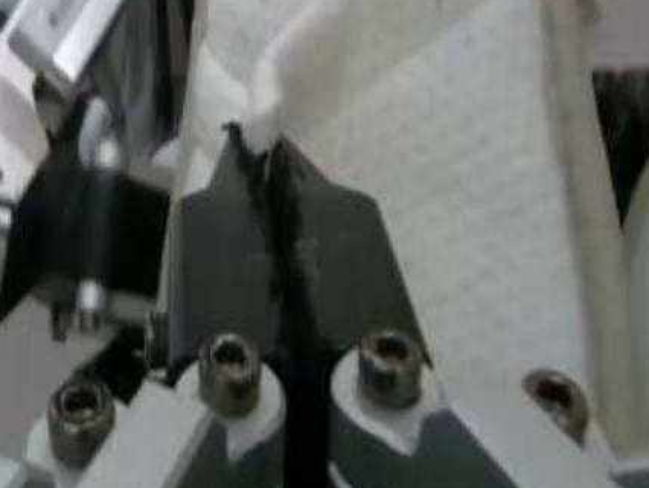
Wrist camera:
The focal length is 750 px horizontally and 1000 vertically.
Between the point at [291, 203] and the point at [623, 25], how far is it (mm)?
Roughly 562 millimetres in a straight line.
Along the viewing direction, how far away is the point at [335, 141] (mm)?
Approximately 170 millimetres.
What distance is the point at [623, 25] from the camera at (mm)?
About 623 millimetres from the camera.
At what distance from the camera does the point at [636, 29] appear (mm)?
The point at [636, 29] sits about 627 millimetres away.
